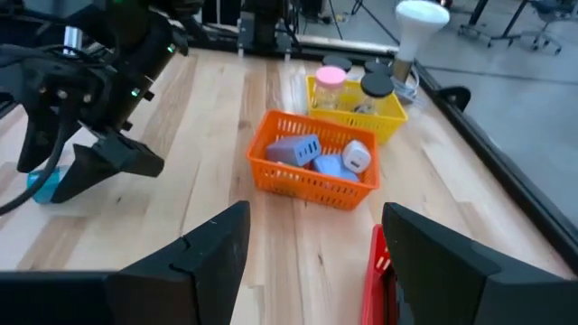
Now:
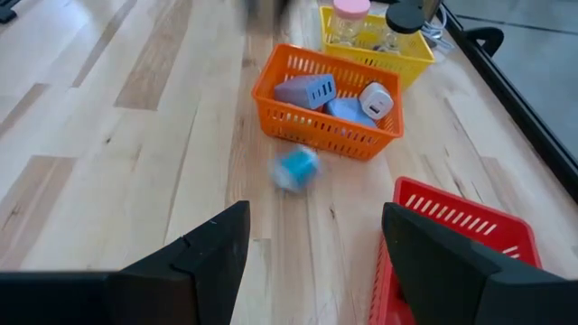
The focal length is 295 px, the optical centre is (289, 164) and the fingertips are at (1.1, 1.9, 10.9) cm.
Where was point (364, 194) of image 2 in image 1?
[349, 241]
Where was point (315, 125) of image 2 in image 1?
[302, 180]
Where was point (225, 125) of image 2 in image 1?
[222, 182]
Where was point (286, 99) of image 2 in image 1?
[277, 158]
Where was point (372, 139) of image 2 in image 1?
[353, 191]
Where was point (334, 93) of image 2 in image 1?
[319, 151]
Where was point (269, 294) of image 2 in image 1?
out of view
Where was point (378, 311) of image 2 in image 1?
out of view
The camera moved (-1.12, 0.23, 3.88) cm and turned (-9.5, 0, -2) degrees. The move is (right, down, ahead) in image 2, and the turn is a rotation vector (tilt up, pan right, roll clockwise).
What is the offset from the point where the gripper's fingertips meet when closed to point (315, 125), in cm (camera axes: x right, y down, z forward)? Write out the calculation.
Match in image 1: (302, 180)
Lens distortion: small
With the camera's turn undone = (302, 180) rotated by (9.5, 0, 2) degrees = (302, 131)
Disparity in x = 302 − 315 = -13 px
Pixels from centre = 302 − 289 = 13 px
Depth = (focal length × move right − pixels from centre × move ahead) / disparity = (295 × (-1.12) − 13 × 3.88) / (-13) = (-330.4 − 50.44) / (-13) = -380.84 / (-13) = 29.3 cm
Right of the camera = (x − centre x) × depth / focal length = (315 − 289) × 29.3 / 295 = 2.6 cm
Down from the camera = (y − centre y) × depth / focal length = (125 − 164) × 29.3 / 295 = -3.9 cm
From the fingertips = (right, down, depth) − fingertips = (2.6, -3.9, 29.3) − (1.1, 1.9, 10.9) = (1.5, -5.8, 18.4) cm
If I closed now, would that point be between the fingertips? no
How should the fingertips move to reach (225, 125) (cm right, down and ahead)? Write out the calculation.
Match in image 1: (222, 182)
Lens distortion: small
With the camera's turn undone = (222, 182) rotated by (9.5, 0, 2) degrees = (222, 131)
Disparity in y = 131 − 125 = 6 px, too small to triangulate
Estimated depth ≈ 33.2 cm
Right of the camera = (x − centre x) × depth / focal length = (225 − 289) × 33.2 / 295 = -7.2 cm
Down from the camera = (y − centre y) × depth / focal length = (125 − 164) × 33.2 / 295 = -4.4 cm
From the fingertips = (right, down, depth) − fingertips = (-7.2, -4.4, 33.2) − (1.1, 1.9, 10.9) = (-8.3, -6.3, 22.3) cm
If I closed now, would that point be between the fingertips? no
